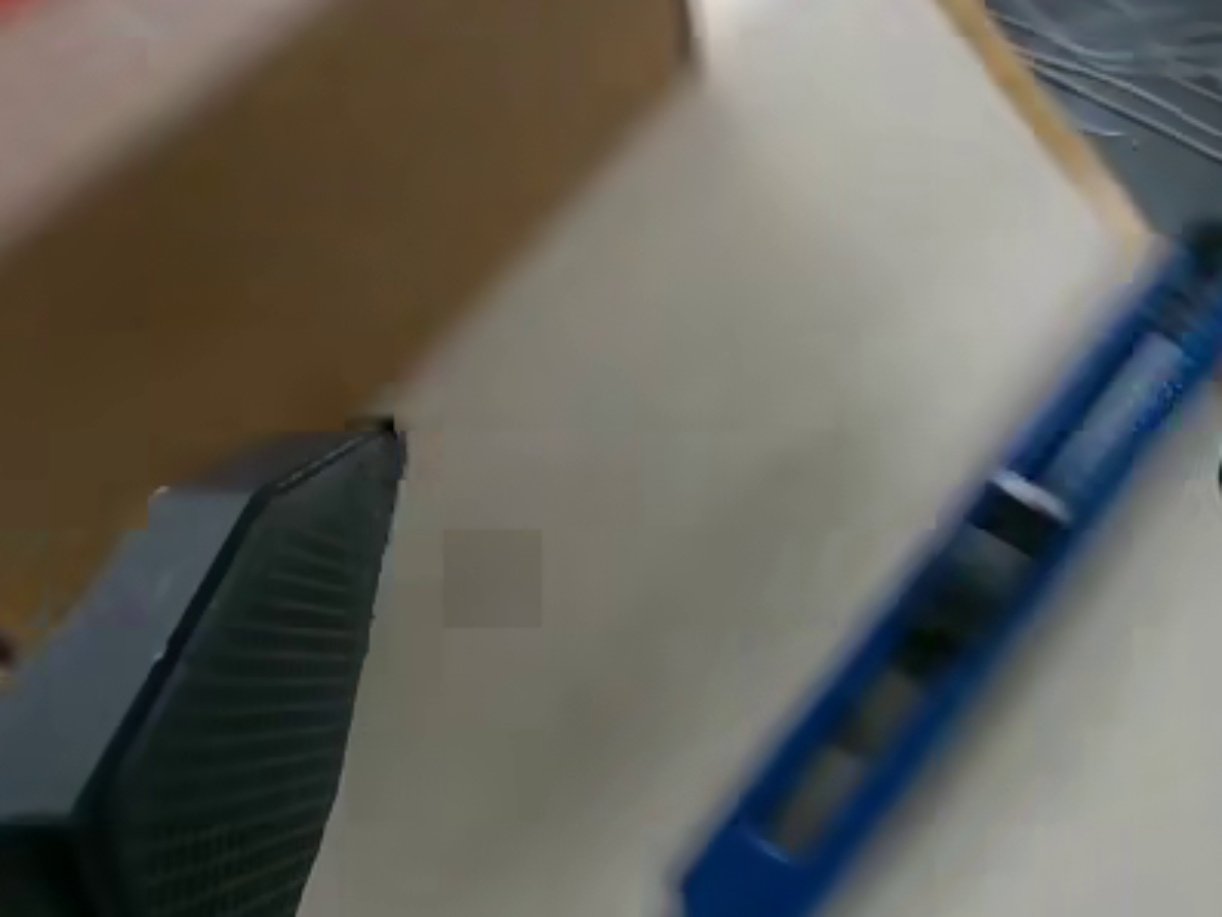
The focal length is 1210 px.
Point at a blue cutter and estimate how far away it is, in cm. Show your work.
Location: (894, 703)
Endpoints: (858, 643), (959, 719)
Size in pixels = √((959 - 858)² + (719 - 643)²) = 126 px
True size ≈ 1.4 cm
Distance = focal length × true size / size in pixels = 1210 × 1.4 / 126 = 13.4 cm
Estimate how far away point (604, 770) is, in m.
0.139
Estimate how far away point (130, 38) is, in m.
0.134
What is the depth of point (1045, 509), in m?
0.153
